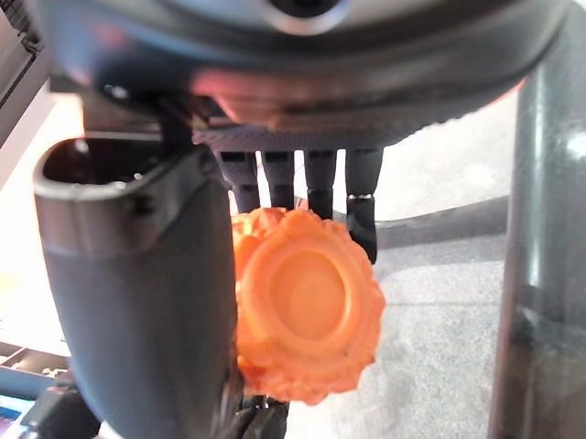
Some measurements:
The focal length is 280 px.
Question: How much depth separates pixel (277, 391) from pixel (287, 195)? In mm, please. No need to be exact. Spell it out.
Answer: thirty-two millimetres

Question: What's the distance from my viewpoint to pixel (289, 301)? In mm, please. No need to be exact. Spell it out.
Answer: one hundred thirteen millimetres

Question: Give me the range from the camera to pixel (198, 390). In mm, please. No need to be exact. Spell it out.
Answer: sixty-five millimetres

